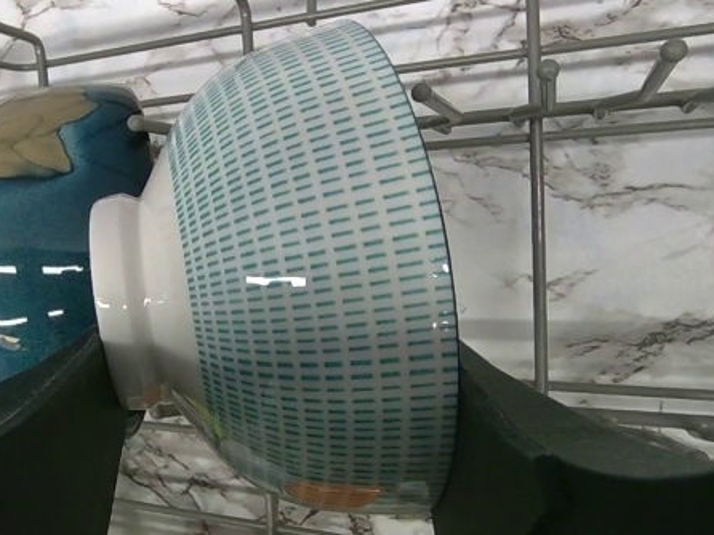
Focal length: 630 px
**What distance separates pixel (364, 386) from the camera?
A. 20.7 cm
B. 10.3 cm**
B

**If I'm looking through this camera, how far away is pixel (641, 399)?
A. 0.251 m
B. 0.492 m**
A

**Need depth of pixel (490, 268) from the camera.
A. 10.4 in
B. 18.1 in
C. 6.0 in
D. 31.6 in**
A

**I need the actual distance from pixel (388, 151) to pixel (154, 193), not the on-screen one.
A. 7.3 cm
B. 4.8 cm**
B

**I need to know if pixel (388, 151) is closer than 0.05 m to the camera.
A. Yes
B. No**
B

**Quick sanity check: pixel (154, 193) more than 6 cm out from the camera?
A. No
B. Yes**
B

